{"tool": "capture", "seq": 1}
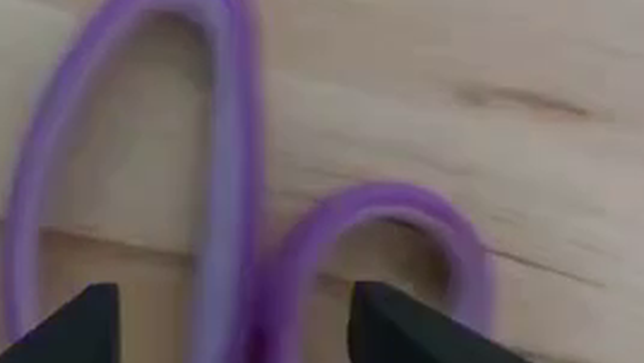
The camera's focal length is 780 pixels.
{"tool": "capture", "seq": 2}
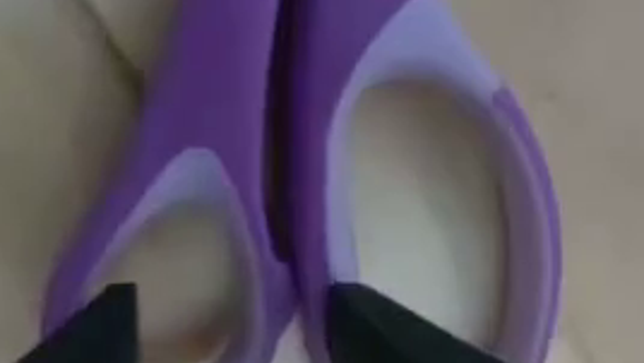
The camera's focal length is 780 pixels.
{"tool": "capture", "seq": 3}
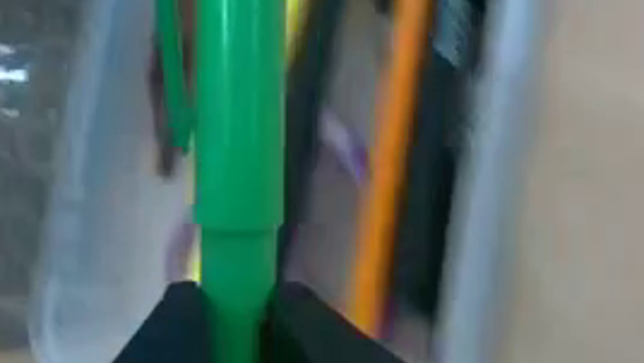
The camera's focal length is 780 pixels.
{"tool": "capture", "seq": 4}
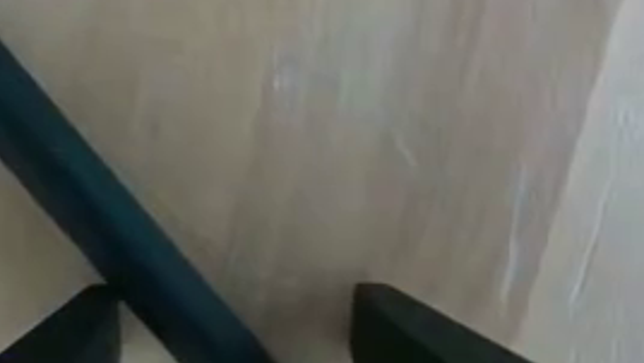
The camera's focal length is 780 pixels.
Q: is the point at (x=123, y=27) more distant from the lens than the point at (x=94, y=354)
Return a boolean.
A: true
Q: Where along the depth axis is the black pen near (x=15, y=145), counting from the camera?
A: 0.096 m
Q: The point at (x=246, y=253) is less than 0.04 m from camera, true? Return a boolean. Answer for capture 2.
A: false
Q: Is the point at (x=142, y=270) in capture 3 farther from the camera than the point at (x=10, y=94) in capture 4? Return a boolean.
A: true
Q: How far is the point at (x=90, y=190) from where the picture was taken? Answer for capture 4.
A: 0.099 m
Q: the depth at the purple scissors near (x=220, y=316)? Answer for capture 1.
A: 0.120 m
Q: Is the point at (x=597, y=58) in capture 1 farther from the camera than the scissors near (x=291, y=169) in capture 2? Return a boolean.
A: true
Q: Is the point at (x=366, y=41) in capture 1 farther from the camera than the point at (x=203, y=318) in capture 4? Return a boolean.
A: true
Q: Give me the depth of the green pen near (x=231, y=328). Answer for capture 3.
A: 0.094 m
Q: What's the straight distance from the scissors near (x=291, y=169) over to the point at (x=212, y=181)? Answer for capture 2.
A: 0.011 m
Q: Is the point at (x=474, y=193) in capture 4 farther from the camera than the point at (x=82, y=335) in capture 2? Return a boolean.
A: true
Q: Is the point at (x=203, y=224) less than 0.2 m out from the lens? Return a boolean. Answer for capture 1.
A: true
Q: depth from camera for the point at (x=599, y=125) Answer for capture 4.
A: 0.116 m
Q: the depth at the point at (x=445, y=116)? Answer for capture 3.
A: 0.204 m
